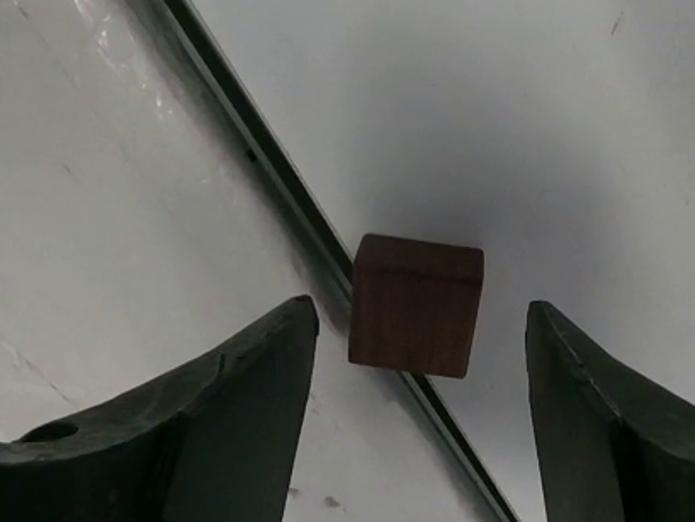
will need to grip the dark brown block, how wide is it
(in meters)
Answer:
roughly 0.029m
